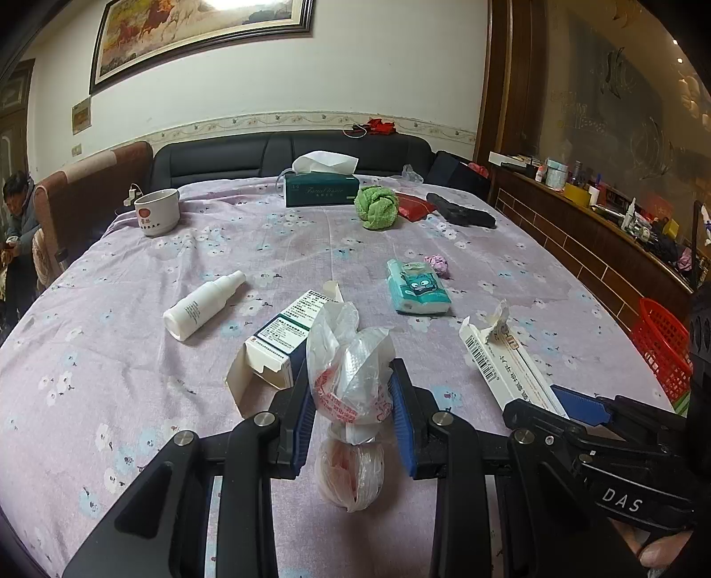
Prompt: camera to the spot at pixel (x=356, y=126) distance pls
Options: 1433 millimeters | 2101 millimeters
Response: 1433 millimeters

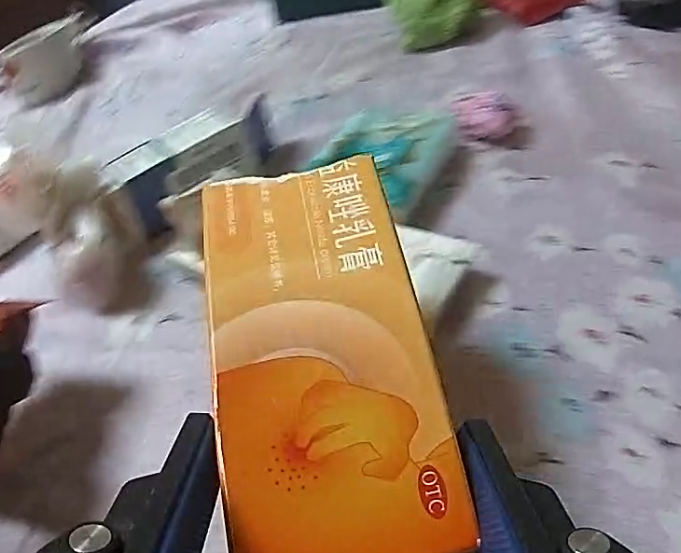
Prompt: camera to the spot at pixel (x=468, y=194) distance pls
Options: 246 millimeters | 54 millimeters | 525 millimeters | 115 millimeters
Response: 246 millimeters

